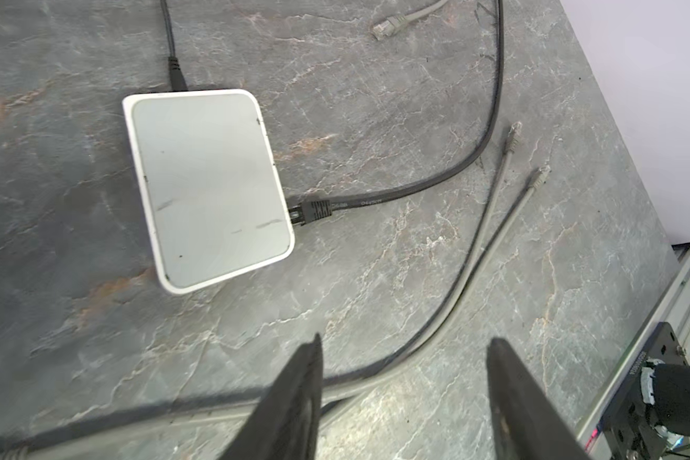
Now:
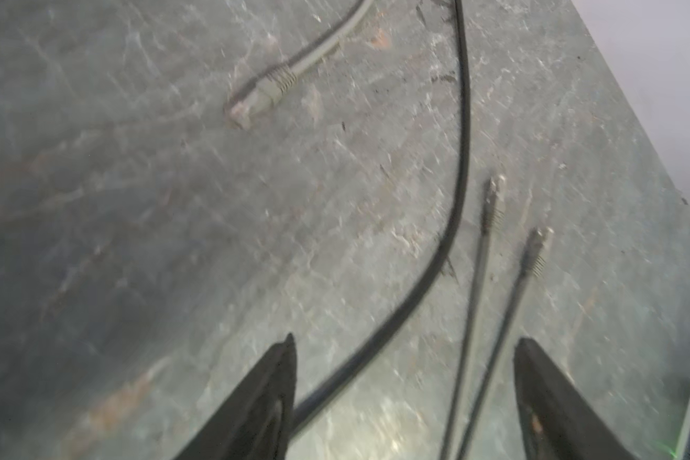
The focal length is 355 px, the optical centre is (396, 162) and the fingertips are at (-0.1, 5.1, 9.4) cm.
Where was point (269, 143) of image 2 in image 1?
[388, 53]
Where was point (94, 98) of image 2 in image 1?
[311, 0]
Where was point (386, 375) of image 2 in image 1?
[439, 200]
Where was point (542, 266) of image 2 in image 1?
[540, 186]
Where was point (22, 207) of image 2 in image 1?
[280, 36]
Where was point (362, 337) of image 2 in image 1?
[428, 174]
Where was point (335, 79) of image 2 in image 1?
[424, 33]
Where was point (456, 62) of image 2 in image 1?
[495, 50]
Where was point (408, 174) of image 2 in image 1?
[461, 101]
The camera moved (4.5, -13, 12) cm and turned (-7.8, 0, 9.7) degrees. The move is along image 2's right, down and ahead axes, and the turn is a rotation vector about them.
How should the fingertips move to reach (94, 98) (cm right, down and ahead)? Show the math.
Same point in image 1: (311, 0)
Lens distortion: small
Without the rotation = (311, 0) rotated by (7.8, 0, -9.7) degrees = (273, -44)
Shift in x = 273 - 94 = 179 px
Pixels from centre = 273 - 396 = -123 px
Depth = (focal length · move right - pixels from centre · move ahead) / shift = (355 · 4.5 - (-123) · 12) / 179 = (1597.5 - (-1476)) / 179 = 3073.5 / 179 = 17.2 cm
Right of the camera ≈ -14.7 cm
Down from the camera ≈ -2.9 cm
From the fingertips = (right, down, depth) - fingertips = (-14.7, -2.9, 17.2) - (-0.1, 5.1, 9.4) = (-14.6, -8.0, 7.8) cm
Between the fingers? no
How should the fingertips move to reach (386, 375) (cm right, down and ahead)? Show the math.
Same point in image 1: (439, 200)
Lens distortion: small
Without the rotation = (439, 200) rotated by (7.8, 0, -9.7) degrees = (441, 144)
Shift in y = 144 - 375 = -231 px
Pixels from centre = 144 - 162 = -18 px
Depth = (focal length · move down - pixels from centre · move ahead) / shift = (355 · (-13) - (-18) · 12) / (-231) = (-4615 - (-216)) / (-231) = -4399 / (-231) = 19.0 cm
Right of the camera ≈ -0.6 cm
Down from the camera ≈ 10.7 cm
From the fingertips = (right, down, depth) - fingertips = (-0.6, 10.7, 19.0) - (-0.1, 5.1, 9.4) = (-0.5, 5.6, 9.6) cm
Between the fingers? no
